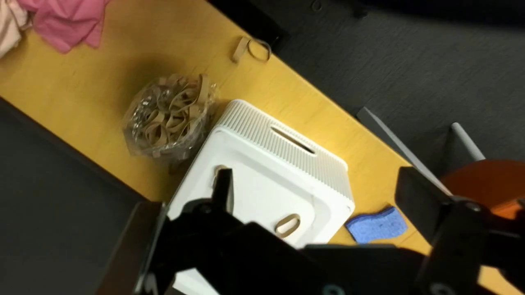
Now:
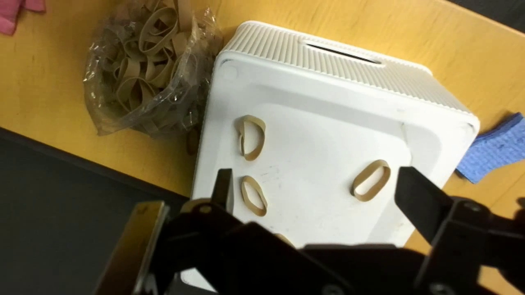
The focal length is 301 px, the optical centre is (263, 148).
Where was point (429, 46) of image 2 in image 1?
[348, 149]
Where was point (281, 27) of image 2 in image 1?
[260, 109]
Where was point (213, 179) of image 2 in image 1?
[187, 199]
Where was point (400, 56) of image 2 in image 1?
[330, 150]
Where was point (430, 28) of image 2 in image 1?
[351, 138]
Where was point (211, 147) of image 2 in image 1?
[193, 178]
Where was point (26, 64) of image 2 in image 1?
[66, 75]
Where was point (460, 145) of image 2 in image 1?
[342, 217]
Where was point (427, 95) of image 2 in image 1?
[331, 182]
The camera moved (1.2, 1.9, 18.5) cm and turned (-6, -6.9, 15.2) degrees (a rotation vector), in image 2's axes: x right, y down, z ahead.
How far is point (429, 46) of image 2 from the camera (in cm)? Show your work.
Match in image 1: (348, 149)
Lens distortion: small
Corrected for the turn = (348, 149) rotated by (6, 6.9, -15.2) degrees = (382, 89)
Shift in x = 382 - 429 = -47 px
Pixels from centre = 382 - 263 = 119 px
Depth = (focal length · move right - pixels from centre · move ahead) / shift = (301 · 1.2 - 119 · 18.5) / (-47) = (361.2 - 2201.5) / (-47) = -1840.3 / (-47) = 39.2 cm
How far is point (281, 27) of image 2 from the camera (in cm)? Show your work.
Match in image 1: (260, 109)
Lens distortion: small
Corrected for the turn = (260, 109) rotated by (6, 6.9, -15.2) degrees = (282, 74)
Shift in y = 74 - 27 = 47 px
Pixels from centre = 74 - 148 = -74 px
Depth = (focal length · move down - pixels from centre · move ahead) / shift = (301 · 1.9 - (-74) · 18.5) / 47 = (571.9 - (-1369)) / 47 = 1940.9 / 47 = 41.3 cm
